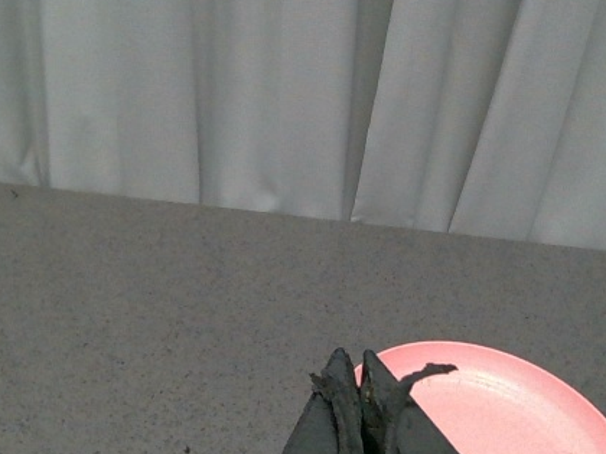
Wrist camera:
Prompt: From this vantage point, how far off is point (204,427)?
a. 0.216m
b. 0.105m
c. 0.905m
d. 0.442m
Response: d. 0.442m

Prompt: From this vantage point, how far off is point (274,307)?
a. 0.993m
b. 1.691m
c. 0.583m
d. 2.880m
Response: c. 0.583m

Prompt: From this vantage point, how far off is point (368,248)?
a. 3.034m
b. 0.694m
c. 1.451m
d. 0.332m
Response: b. 0.694m

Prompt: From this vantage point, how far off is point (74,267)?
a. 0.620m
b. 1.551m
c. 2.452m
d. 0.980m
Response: a. 0.620m

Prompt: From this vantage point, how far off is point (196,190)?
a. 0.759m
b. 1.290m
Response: a. 0.759m

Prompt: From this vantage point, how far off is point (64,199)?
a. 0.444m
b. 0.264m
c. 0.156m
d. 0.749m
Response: d. 0.749m

